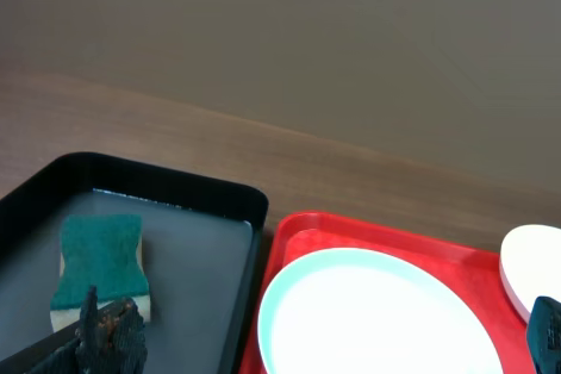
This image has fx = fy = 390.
How far forward of the tool tip is the narrow black tray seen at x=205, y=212, along the tool axis? Answer in m. Roughly is fine. approximately 0.25 m
From this vantage point, how far off is the green sponge? Answer in m. Roughly is fine. approximately 0.26 m
Align with the green sponge: left or right? left
Which way is the narrow black tray, left or right of the gripper jaws? left
